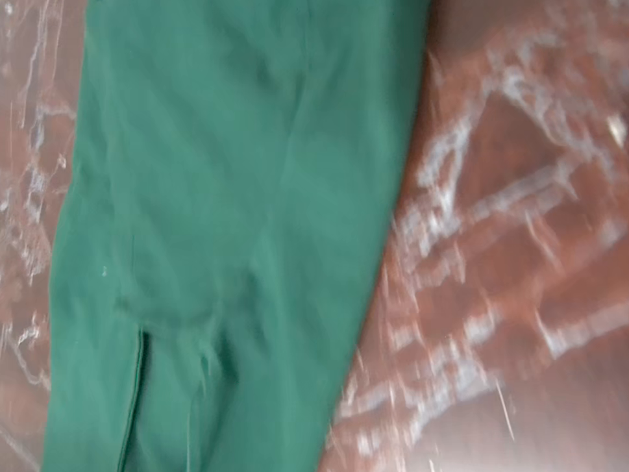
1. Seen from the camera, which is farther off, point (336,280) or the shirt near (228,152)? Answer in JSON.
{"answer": "shirt near (228,152)"}
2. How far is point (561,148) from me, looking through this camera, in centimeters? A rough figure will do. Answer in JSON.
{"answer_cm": 16}
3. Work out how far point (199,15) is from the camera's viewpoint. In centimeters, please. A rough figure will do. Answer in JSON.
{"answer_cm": 25}
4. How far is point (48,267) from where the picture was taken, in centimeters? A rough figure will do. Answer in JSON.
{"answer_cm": 40}
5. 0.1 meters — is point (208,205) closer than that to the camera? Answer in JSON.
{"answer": false}
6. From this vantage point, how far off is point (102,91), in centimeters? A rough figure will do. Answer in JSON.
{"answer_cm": 31}
